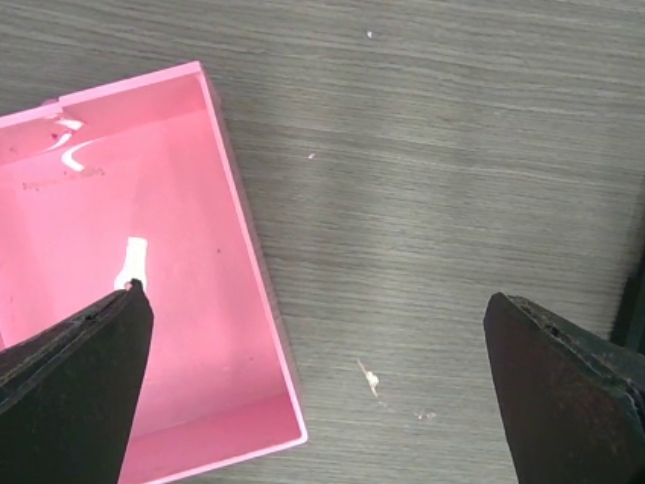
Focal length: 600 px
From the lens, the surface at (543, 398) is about 111 mm away.
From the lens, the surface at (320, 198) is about 323 mm away.
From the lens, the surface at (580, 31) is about 324 mm away.
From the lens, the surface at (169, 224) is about 318 mm away.
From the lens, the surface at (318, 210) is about 323 mm away.
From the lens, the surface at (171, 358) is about 322 mm away.
